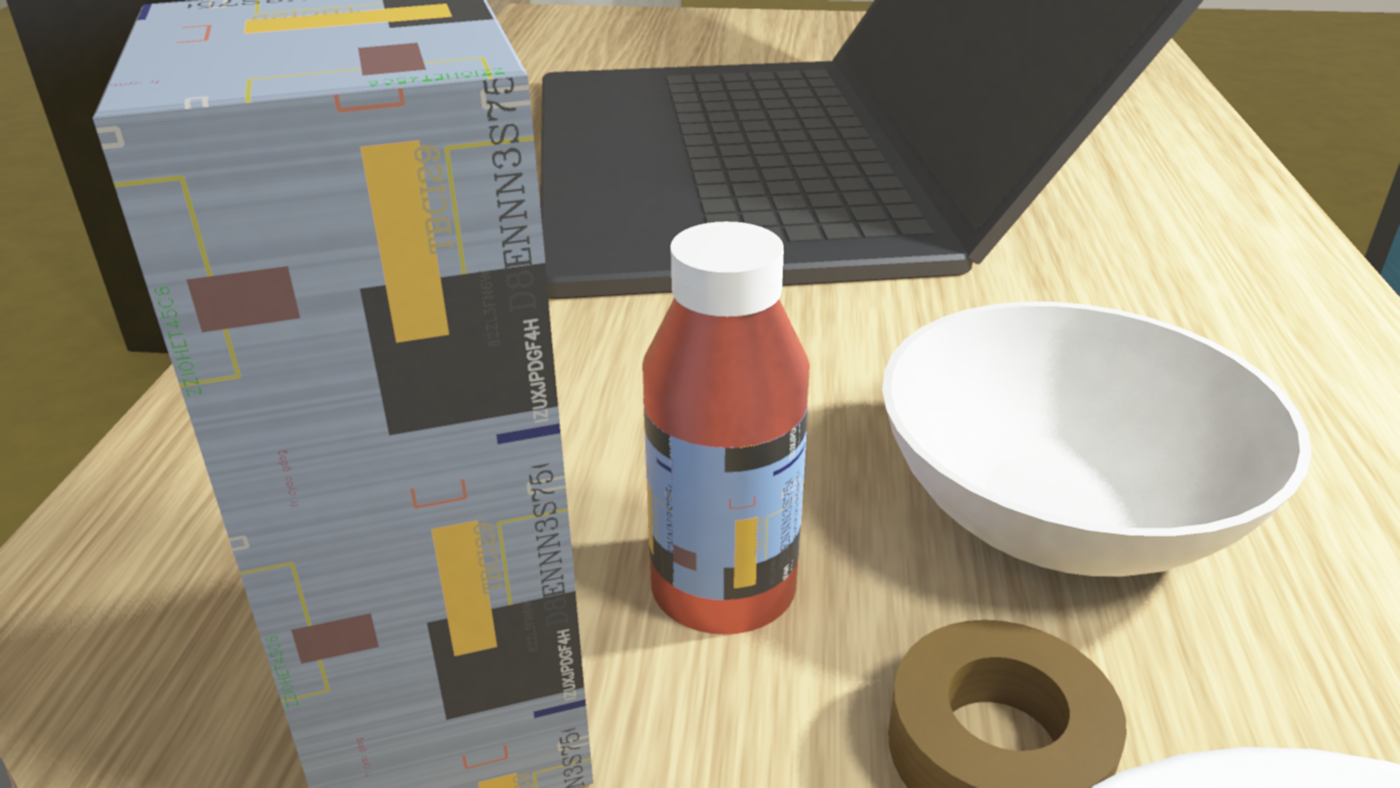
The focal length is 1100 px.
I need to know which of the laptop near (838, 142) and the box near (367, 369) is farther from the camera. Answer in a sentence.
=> Seen from the camera, of the laptop near (838, 142) and the box near (367, 369) the further one is the laptop.
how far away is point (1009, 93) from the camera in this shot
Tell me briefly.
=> The depth at point (1009, 93) is 0.561 m.
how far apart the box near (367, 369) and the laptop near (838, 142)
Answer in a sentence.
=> The distance from the box near (367, 369) to the laptop near (838, 142) is 0.487 m.
